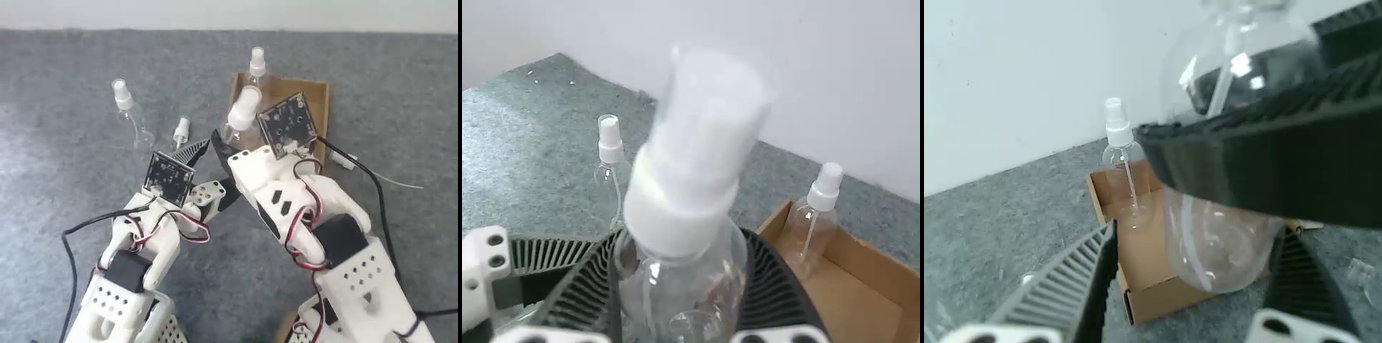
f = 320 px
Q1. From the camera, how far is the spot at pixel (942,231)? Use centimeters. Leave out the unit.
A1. 34.9

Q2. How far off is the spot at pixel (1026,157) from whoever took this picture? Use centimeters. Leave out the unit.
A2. 47.4

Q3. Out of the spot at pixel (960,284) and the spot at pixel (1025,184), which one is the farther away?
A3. spot at pixel (1025,184)

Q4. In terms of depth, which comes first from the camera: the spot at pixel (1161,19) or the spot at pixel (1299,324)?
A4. spot at pixel (1299,324)

